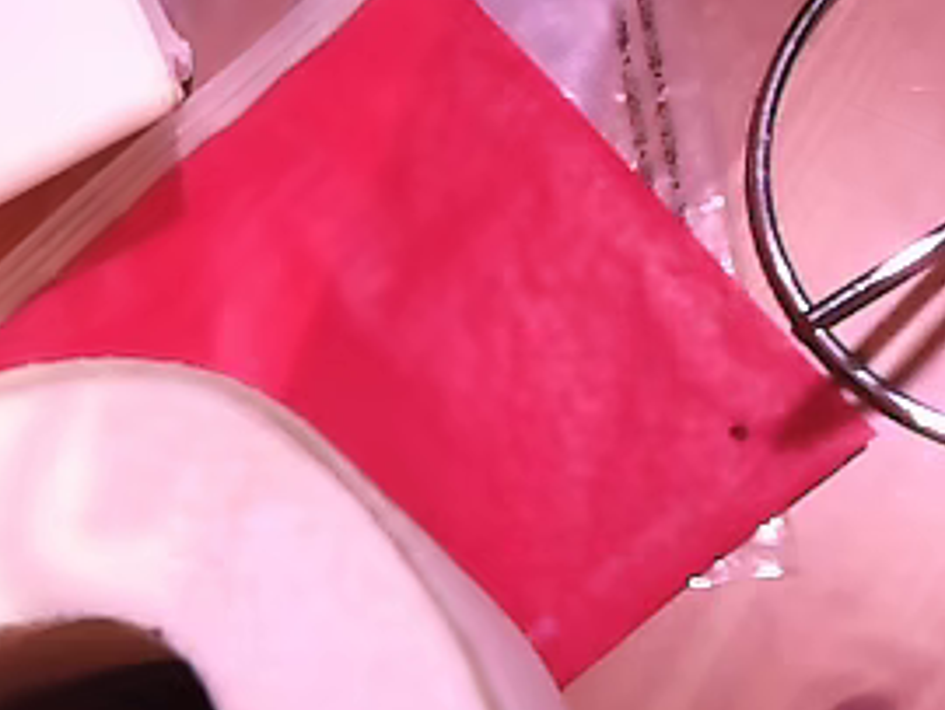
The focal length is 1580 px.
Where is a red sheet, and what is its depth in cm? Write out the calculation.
Location: (407, 250)
Edges: (190, 154), (631, 628)
Apparent span = sqrt((631 - 190)**2 + (628 - 154)**2) = 647 px
Physical span ~ 15.5 cm
Depth = focal length * physical span / apparent span = 1580 * 15.5 / 647 = 37.9 cm
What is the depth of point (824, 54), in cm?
36.7
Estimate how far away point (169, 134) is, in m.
0.388
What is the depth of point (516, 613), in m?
0.356
